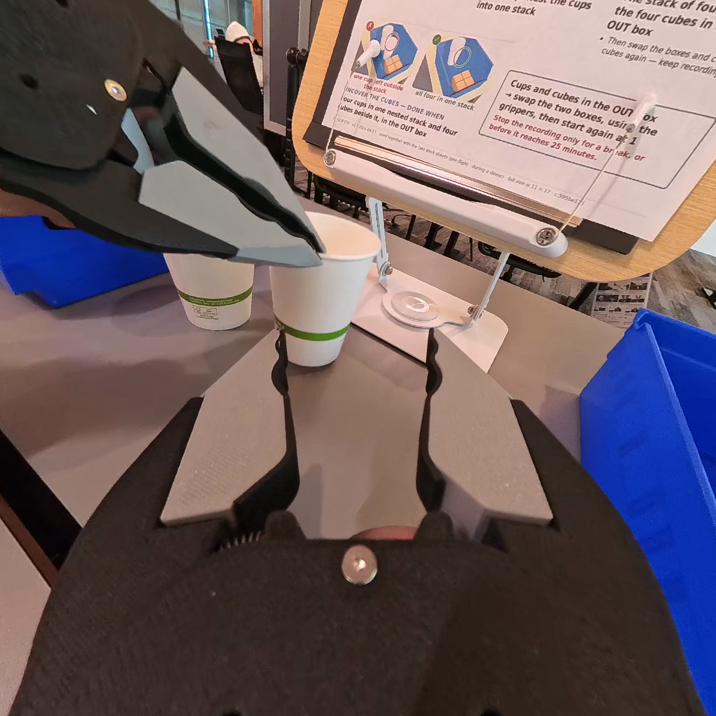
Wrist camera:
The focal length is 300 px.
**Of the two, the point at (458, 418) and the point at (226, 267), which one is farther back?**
The point at (226, 267).

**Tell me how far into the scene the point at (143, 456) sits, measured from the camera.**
Roughly 7.2cm.

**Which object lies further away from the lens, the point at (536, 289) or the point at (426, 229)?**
The point at (426, 229).

